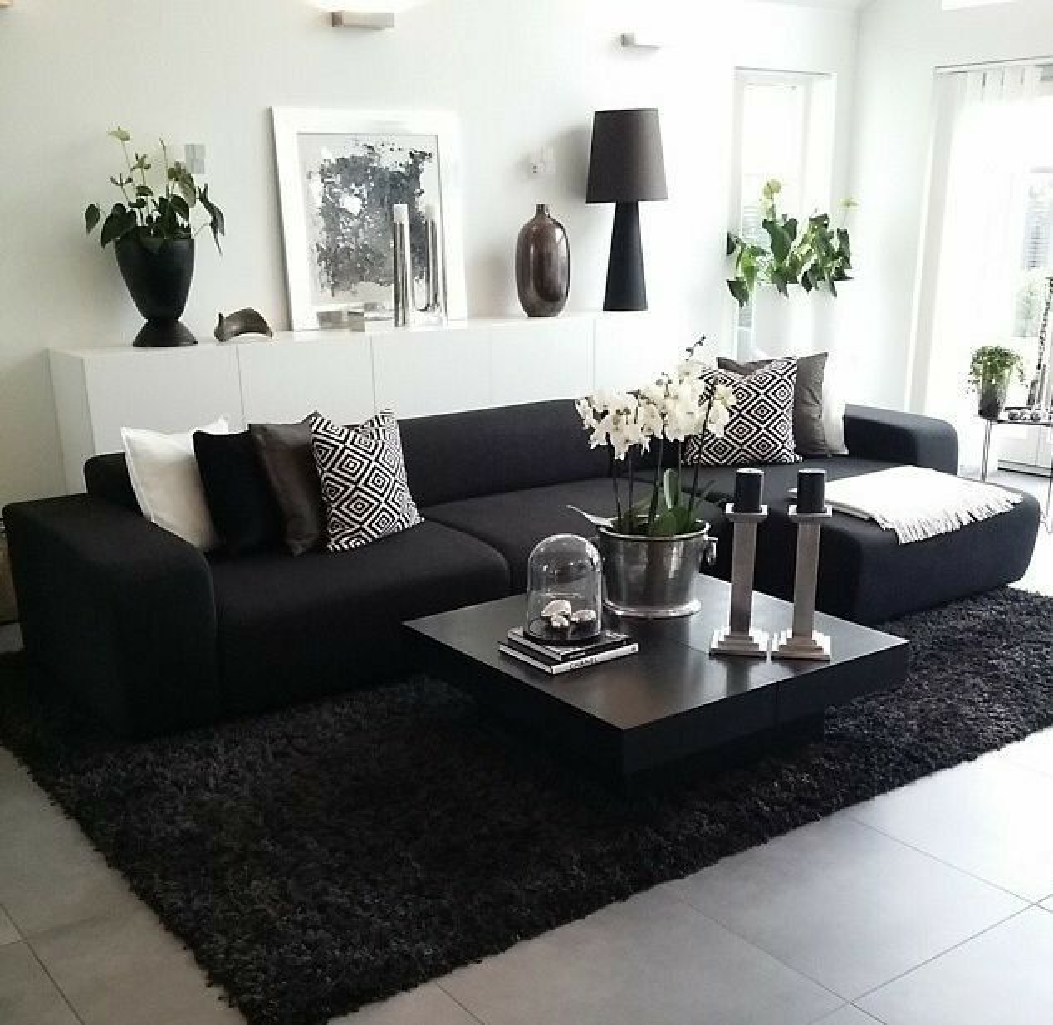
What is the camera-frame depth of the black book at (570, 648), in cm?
296.1
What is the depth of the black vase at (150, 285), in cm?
419.9
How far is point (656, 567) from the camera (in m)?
3.230
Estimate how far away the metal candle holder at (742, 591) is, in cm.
297.5
